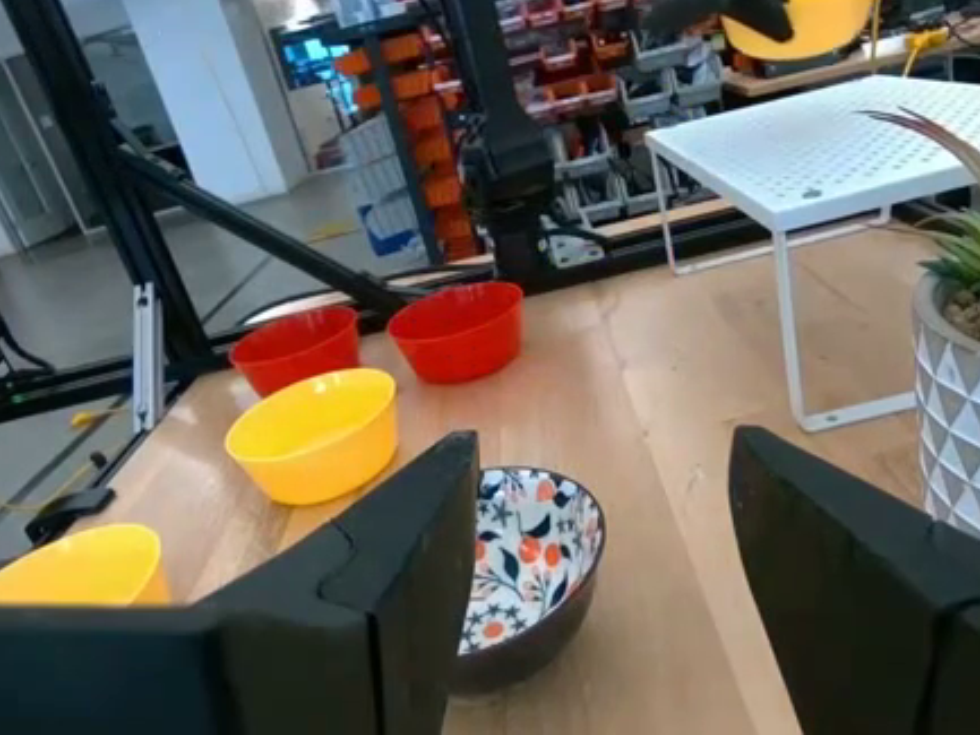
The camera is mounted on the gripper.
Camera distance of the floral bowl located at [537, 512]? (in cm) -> About 34.4 cm from the camera.
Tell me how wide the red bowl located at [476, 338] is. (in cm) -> That'd be about 9.7 cm.
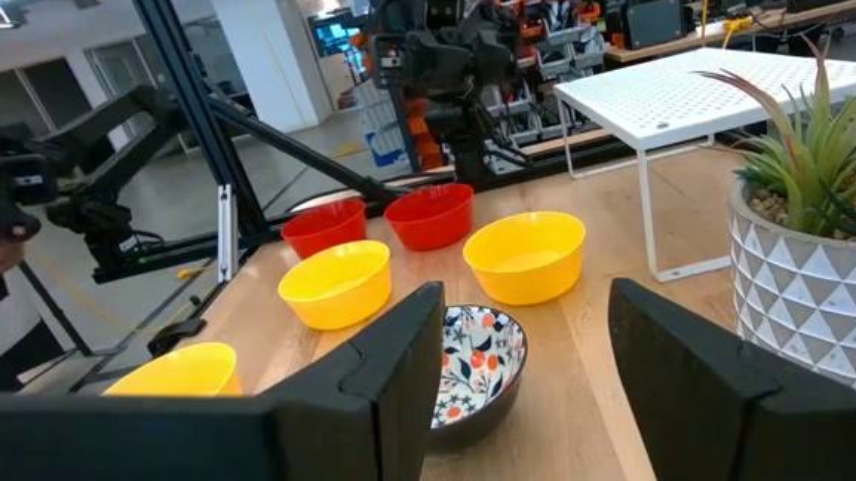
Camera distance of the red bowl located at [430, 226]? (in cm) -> About 58.7 cm from the camera.
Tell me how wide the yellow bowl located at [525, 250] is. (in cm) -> That'd be about 11.3 cm.
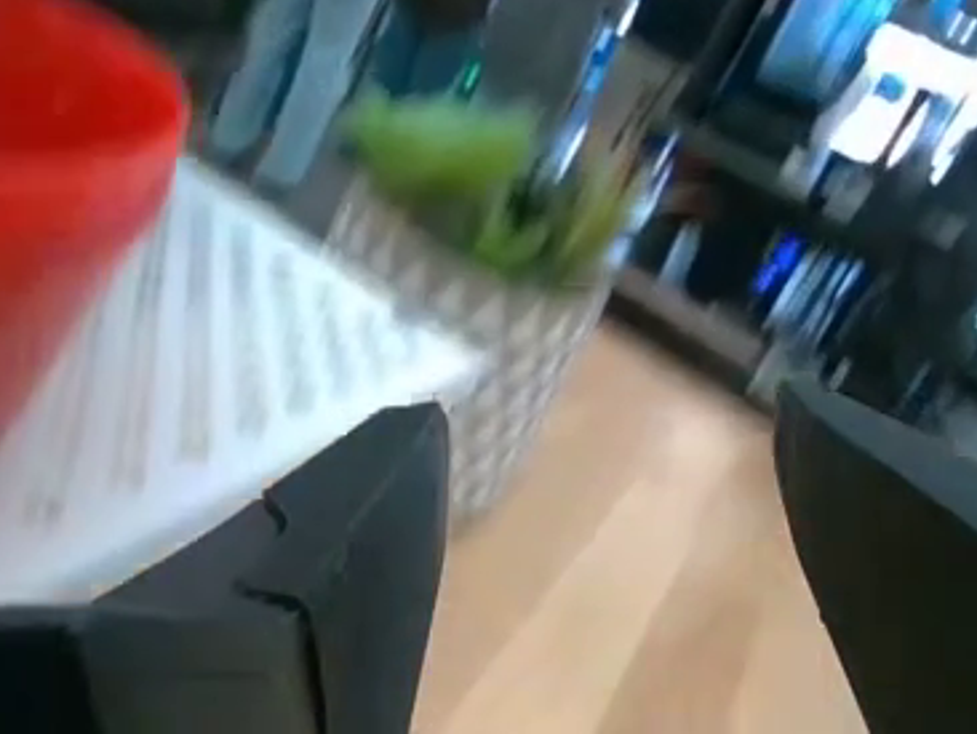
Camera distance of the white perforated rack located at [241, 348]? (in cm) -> About 19.7 cm from the camera.
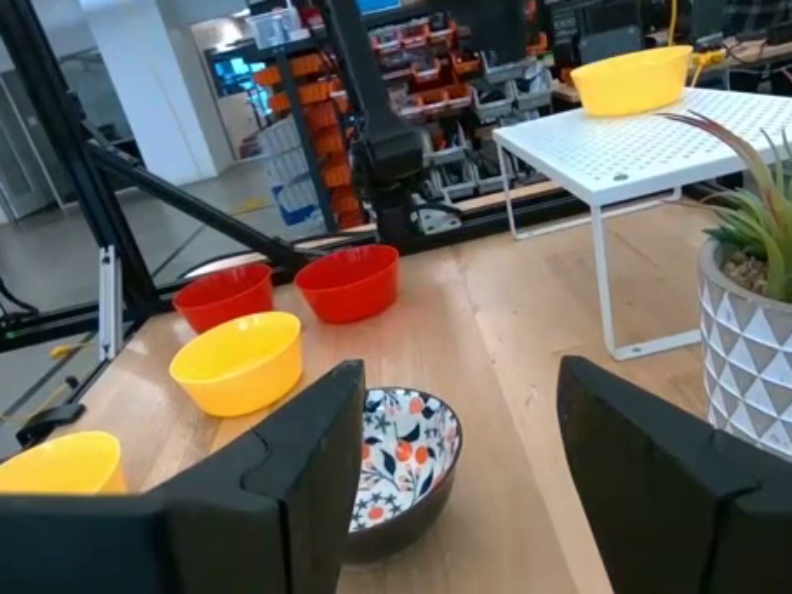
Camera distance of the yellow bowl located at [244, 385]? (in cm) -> About 46.1 cm from the camera.
